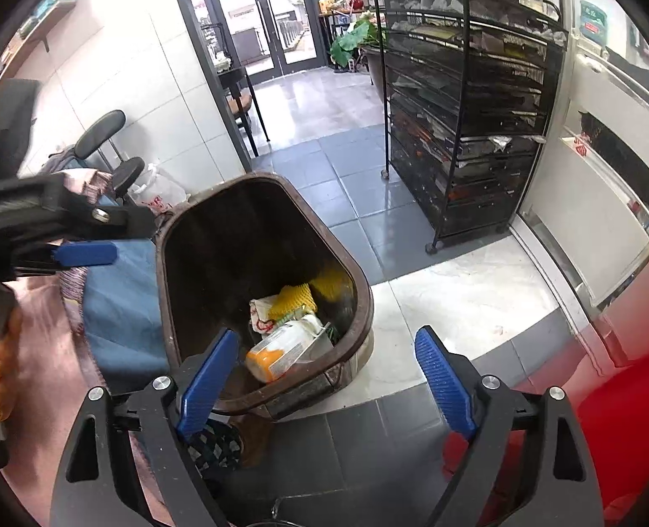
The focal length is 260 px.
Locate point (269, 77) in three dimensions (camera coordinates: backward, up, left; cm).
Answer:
(-329.8, 297.9, 88.7)

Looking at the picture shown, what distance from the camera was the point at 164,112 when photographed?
92.0cm

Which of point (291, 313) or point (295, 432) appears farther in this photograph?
point (295, 432)

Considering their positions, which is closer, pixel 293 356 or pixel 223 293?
pixel 293 356

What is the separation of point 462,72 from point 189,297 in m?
0.664

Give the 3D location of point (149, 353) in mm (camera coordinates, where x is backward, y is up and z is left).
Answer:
(-269, -118, 231)

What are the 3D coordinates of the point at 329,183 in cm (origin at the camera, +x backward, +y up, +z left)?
(-115.1, 36.6, -2.4)

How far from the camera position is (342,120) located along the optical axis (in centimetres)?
185.8

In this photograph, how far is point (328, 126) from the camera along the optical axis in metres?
1.823

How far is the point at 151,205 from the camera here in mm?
1049

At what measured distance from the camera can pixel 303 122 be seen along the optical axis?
195.9 centimetres

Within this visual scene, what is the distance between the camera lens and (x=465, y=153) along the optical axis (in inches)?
21.07

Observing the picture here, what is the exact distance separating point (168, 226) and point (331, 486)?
705mm

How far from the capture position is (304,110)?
7.038ft

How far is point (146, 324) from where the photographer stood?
298 millimetres

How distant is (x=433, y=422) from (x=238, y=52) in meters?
4.581

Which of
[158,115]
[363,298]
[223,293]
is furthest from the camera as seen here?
[158,115]

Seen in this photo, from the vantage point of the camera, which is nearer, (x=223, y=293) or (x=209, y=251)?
(x=209, y=251)

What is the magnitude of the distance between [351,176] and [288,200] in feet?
2.953

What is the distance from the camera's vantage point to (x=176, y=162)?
1.153 meters

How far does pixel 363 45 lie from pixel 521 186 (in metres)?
1.528

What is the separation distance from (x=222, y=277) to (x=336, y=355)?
336 millimetres

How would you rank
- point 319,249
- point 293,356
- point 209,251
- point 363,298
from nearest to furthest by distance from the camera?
point 363,298
point 319,249
point 293,356
point 209,251
